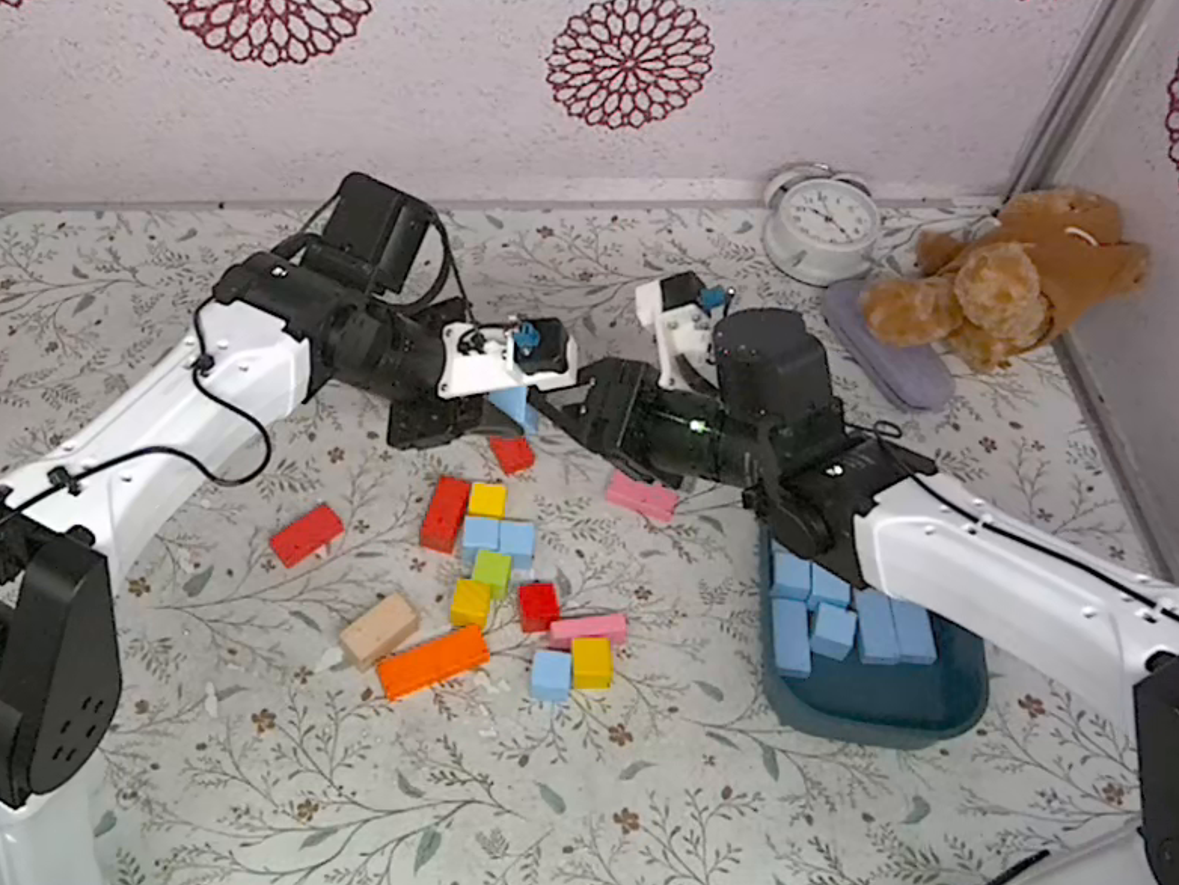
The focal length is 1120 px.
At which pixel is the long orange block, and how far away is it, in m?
(410, 670), 0.907 m
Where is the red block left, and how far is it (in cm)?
(315, 529), 99.4 cm
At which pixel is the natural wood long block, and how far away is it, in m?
(386, 626), 0.910 m
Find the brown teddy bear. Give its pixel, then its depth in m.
(998, 293), 0.968 m
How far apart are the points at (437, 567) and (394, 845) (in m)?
0.226
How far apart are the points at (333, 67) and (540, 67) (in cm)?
21.3
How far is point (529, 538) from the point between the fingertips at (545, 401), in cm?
16.4
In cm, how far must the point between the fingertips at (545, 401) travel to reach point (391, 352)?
16.7
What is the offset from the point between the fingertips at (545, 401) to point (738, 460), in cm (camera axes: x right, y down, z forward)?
11.1, 2.8, -12.9
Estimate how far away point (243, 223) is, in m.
1.238
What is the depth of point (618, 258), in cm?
120.3
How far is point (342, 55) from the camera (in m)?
1.139
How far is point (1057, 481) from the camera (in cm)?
102.2
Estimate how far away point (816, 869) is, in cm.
81.5
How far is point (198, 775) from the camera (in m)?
0.855
